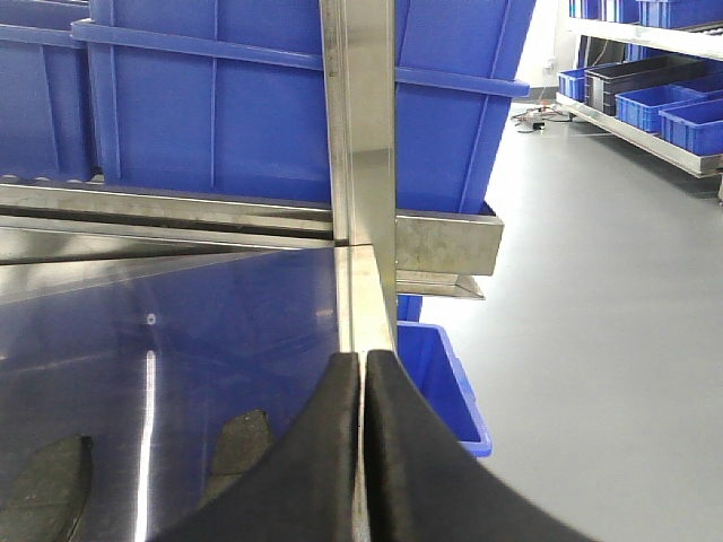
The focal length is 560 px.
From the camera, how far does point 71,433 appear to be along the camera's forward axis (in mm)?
337

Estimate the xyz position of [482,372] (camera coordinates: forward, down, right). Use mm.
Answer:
(1696, 359, 363)

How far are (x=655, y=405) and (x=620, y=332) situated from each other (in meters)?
0.359

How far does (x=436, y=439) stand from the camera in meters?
0.082

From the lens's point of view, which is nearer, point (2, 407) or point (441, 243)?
point (2, 407)

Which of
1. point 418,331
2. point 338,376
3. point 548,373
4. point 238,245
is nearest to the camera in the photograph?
point 338,376

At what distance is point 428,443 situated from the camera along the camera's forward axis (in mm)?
81

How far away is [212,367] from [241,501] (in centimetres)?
34.3

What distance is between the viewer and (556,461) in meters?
1.383

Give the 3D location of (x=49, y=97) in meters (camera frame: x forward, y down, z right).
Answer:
(0.614, -0.171, -0.343)

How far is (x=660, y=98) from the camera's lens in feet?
11.272

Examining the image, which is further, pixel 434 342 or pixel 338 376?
pixel 434 342

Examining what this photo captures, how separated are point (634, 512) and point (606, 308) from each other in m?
0.881

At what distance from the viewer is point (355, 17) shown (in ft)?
1.578

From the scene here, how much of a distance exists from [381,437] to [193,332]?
374mm

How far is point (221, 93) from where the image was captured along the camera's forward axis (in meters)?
0.587

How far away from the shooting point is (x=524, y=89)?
1.984ft

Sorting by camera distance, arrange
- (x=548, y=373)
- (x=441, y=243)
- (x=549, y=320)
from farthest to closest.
1. (x=549, y=320)
2. (x=548, y=373)
3. (x=441, y=243)

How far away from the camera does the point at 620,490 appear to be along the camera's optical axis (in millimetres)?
1302

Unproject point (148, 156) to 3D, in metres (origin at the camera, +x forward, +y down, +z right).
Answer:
(0.612, -0.106, -0.234)

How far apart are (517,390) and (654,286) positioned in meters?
0.869

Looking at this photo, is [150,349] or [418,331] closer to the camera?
[150,349]

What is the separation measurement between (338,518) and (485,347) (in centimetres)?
180.7
